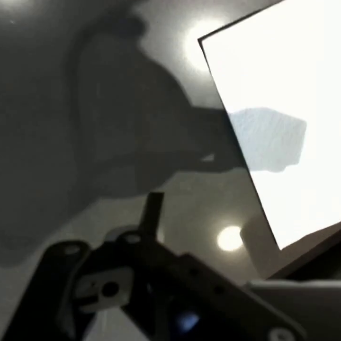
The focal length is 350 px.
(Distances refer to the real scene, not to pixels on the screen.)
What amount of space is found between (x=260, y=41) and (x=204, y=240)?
5.03 inches

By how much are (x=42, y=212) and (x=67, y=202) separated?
16 millimetres

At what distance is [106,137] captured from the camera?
19.4 centimetres

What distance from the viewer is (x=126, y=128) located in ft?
0.635

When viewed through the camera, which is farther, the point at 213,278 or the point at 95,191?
the point at 95,191

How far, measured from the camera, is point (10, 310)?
0.237 meters

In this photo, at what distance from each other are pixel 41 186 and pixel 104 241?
1.94 inches

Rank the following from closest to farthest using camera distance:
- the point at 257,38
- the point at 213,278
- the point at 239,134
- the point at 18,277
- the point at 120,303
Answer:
the point at 213,278
the point at 120,303
the point at 257,38
the point at 239,134
the point at 18,277

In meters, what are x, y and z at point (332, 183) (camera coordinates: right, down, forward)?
(0.105, 0.008, 0.218)

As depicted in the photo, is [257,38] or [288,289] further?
[257,38]

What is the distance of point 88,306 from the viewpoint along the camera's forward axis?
11.0 cm

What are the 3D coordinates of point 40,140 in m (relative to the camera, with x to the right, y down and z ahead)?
(-0.069, -0.016, 0.192)

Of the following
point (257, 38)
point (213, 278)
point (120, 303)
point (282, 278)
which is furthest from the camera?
point (282, 278)

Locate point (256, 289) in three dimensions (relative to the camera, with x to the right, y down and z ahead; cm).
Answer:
(2.4, 3.3, 9.4)

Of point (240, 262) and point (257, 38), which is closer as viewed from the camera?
point (257, 38)

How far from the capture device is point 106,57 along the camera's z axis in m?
0.177

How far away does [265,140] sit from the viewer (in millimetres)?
203

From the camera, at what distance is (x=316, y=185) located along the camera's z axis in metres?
0.218

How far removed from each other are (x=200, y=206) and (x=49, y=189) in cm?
9.0

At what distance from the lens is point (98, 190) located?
0.207 m

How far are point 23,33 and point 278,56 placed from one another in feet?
0.419

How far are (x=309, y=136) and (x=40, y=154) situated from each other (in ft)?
0.507

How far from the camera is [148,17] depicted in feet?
0.561
